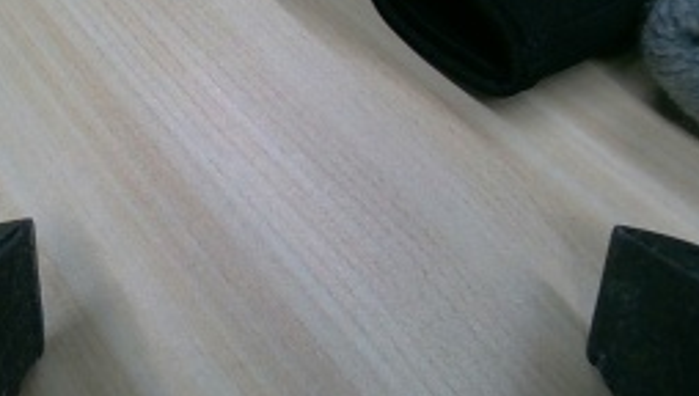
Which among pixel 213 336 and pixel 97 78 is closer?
pixel 213 336

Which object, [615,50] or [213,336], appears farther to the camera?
[615,50]

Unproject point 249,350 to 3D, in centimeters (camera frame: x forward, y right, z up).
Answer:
(9.7, -1.7, -2.5)

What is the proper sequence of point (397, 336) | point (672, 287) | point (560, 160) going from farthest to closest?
point (560, 160)
point (397, 336)
point (672, 287)

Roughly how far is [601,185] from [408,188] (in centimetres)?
3.7

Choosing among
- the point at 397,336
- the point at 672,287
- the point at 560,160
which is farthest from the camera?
the point at 560,160

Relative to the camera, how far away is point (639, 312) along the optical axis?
0.269 ft

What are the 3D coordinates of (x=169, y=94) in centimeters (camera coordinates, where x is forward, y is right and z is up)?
(11.8, -3.7, 2.1)

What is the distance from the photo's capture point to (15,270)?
0.070 meters

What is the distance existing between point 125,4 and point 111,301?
6.9 cm

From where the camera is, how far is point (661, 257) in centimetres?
7.9

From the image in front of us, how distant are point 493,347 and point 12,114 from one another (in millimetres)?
100

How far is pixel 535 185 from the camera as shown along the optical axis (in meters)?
0.120

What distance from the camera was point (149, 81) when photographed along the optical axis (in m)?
0.118

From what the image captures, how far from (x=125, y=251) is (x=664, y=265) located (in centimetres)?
8.0

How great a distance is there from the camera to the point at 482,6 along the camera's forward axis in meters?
0.114

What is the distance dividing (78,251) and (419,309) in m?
0.060

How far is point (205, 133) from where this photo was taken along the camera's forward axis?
0.115 metres

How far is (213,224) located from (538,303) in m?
0.058

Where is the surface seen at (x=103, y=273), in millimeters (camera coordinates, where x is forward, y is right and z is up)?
(99, -43, -13)

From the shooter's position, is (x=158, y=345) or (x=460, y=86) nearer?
(x=158, y=345)

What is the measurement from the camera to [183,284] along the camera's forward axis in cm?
10.0

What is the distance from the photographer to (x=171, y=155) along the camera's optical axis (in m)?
0.111
